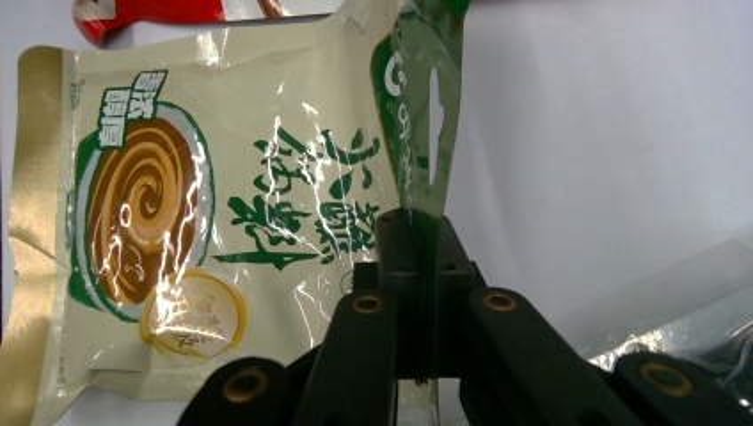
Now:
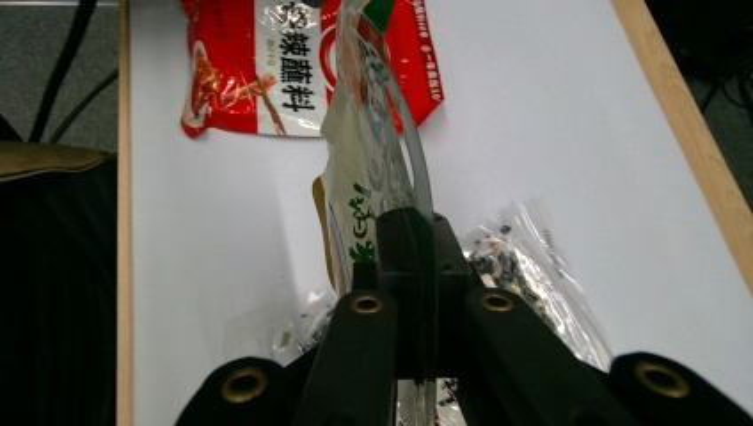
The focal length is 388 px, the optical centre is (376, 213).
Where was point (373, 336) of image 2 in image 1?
on the gripper
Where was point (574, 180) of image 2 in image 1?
out of view
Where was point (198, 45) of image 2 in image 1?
out of view
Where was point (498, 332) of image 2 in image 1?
on the gripper
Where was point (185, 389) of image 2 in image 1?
out of view
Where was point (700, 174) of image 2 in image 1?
out of view
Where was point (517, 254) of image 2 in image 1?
out of view
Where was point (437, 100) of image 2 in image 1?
out of view
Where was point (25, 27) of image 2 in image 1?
out of view
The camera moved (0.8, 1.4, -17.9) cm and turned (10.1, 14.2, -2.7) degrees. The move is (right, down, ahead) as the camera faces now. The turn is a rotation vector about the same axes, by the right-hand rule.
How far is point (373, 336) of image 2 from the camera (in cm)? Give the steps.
In image 1: it moves with the camera, so can't triangulate
Depth ≈ 6.2 cm
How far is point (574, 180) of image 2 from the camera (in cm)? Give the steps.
In image 1: out of view, so can't triangulate
Depth ≈ 35.6 cm
